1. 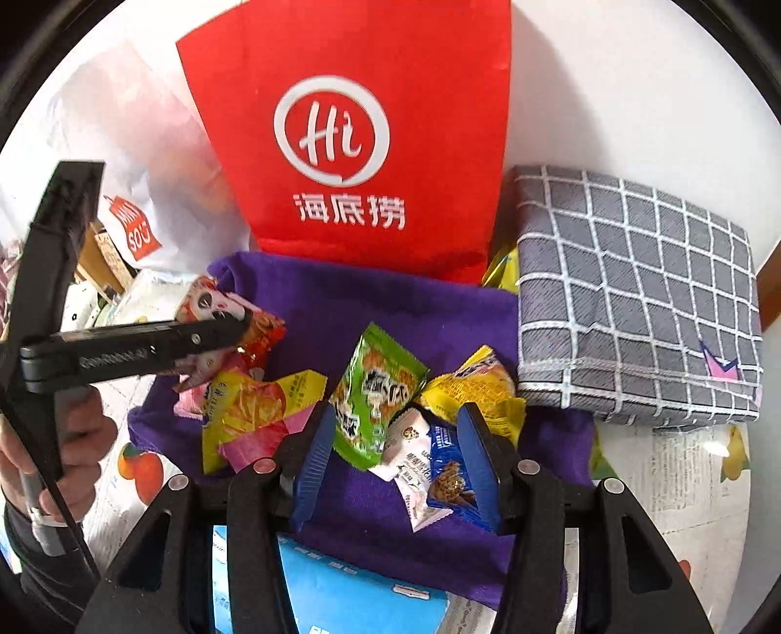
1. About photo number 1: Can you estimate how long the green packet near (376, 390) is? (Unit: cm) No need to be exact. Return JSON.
{"value_cm": 8}
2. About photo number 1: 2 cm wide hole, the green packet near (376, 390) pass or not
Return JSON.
{"value": false}
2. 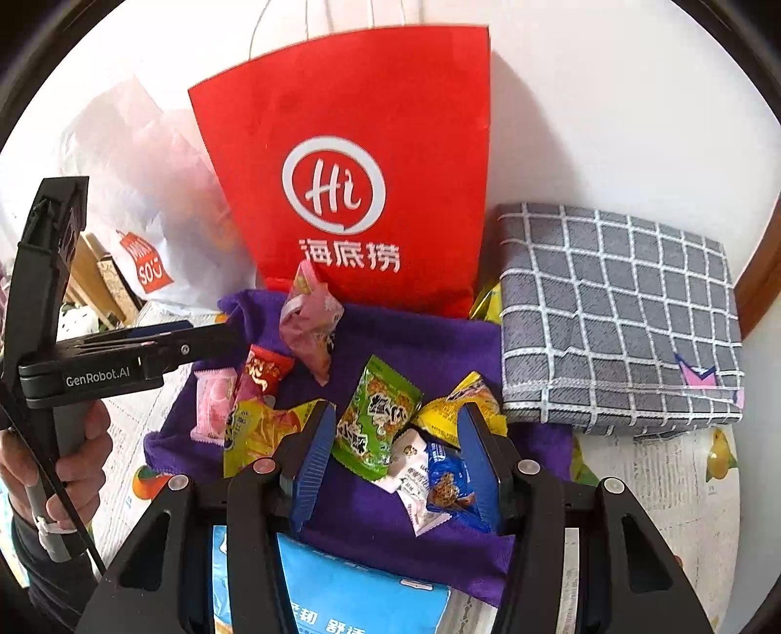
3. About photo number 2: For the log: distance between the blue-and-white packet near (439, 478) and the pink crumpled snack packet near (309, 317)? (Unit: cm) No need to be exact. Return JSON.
{"value_cm": 16}
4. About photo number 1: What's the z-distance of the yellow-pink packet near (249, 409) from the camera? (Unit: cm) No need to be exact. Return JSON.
{"value_cm": 17}
